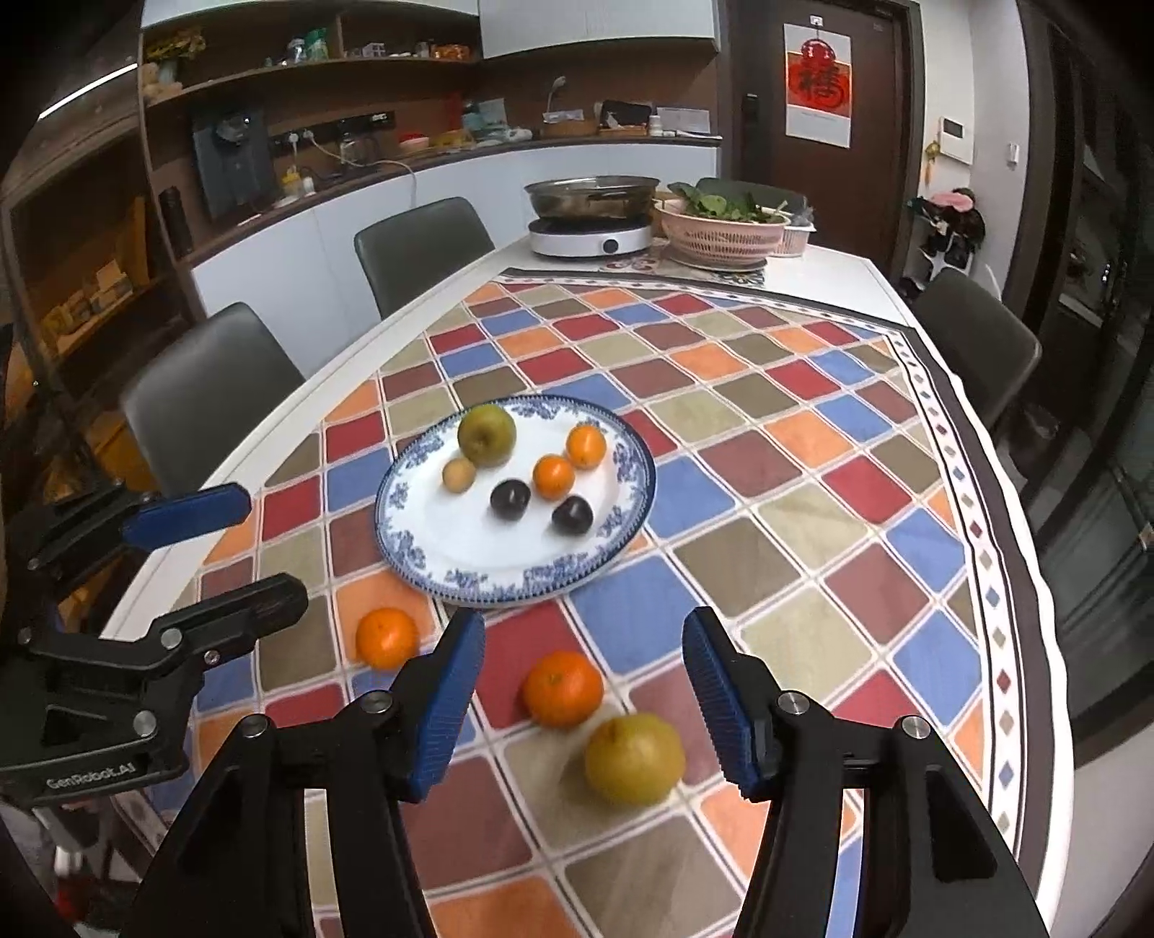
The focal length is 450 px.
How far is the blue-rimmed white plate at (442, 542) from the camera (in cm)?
33.7
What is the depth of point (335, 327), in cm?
103.6
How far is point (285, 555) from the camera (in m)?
0.312
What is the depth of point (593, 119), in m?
1.488
